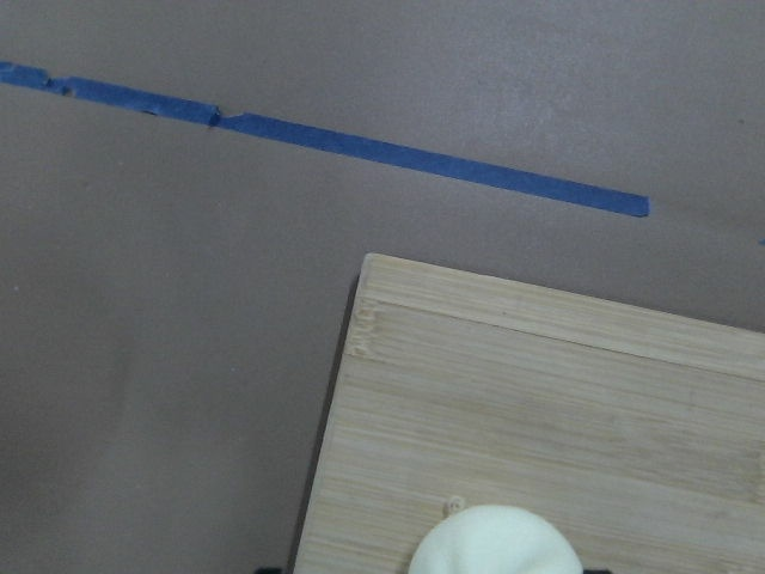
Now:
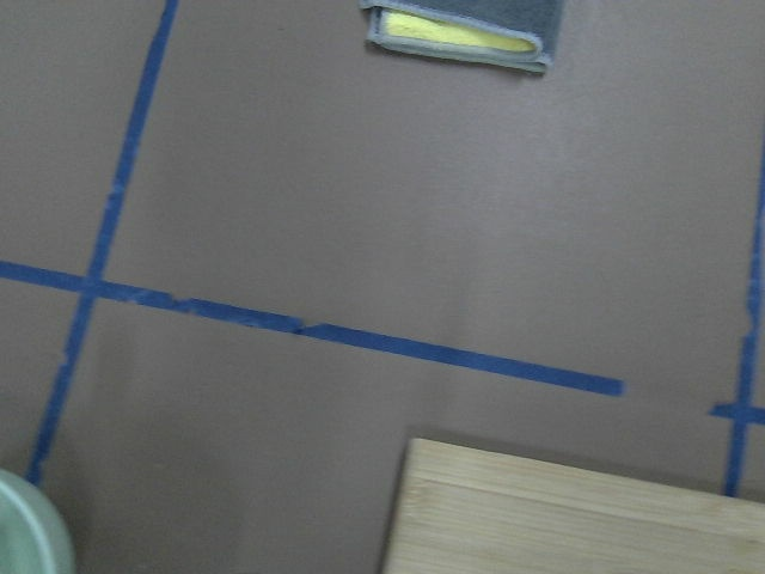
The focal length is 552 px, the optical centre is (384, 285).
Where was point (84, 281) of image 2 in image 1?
out of view
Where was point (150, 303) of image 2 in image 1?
[16, 81]
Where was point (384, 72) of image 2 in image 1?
out of view
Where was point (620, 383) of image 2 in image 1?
[643, 200]
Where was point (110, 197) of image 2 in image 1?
out of view
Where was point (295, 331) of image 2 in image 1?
[211, 123]
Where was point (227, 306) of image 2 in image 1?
[121, 88]
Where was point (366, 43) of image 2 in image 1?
out of view
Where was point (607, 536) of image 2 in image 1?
[635, 383]
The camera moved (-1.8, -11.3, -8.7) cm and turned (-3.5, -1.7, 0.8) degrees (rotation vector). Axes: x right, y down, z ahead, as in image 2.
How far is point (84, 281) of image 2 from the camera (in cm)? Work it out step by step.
Match in image 1: out of view, so can't triangulate
Depth by eye ≈ 32.9 cm
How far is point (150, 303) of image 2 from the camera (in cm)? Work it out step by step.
Match in image 1: (16, 81)
Lens distortion: small
Without the rotation = (16, 81) rotated by (3.5, 1.7, -0.8) degrees = (28, 51)
Parallax in y = 51 - 303 = -252 px
Pixels from centre = 51 - 285 = -234 px
Depth = (focal length · move down - pixels from centre · move ahead) / parallax = (552 · (-11.3) - (-234) · (-8.7)) / (-252) = (-6237.6 - 2035.8) / (-252) = -8273.4 / (-252) = 32.8 cm
